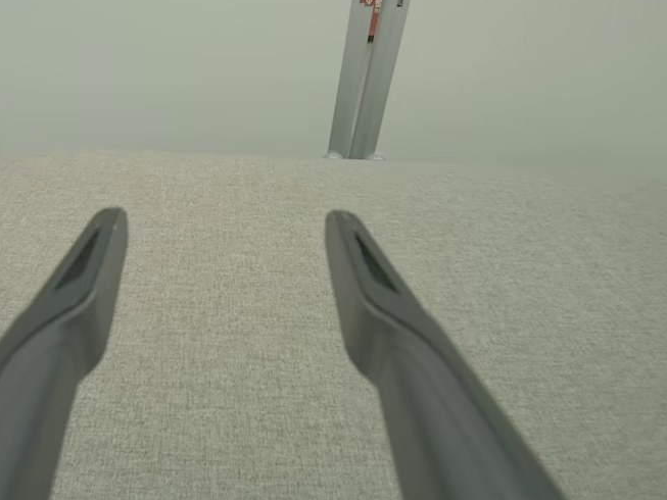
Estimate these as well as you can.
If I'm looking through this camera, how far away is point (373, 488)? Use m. Approximately 0.223 meters.
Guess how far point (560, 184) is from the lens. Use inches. Approximately 19.9 inches.
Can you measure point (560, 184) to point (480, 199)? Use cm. Approximately 10.2 centimeters.
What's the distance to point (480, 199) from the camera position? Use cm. Approximately 44.9 centimeters.
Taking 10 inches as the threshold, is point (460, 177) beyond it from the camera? Yes.
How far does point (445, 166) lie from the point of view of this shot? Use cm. Approximately 50.6 centimeters.
